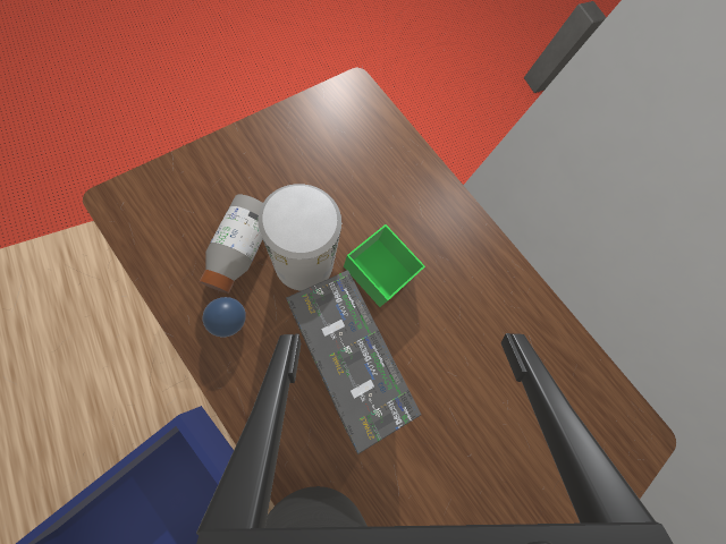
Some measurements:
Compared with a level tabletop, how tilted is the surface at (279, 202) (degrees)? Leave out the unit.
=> 0
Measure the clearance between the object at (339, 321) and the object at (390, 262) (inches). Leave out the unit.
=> 0.9
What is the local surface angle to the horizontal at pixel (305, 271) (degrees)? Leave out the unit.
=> 90
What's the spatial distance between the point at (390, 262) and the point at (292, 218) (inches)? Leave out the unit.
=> 6.4
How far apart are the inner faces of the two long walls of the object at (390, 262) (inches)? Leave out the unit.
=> 2.1
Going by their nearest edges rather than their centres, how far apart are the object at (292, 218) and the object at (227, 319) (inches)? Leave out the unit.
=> 1.8
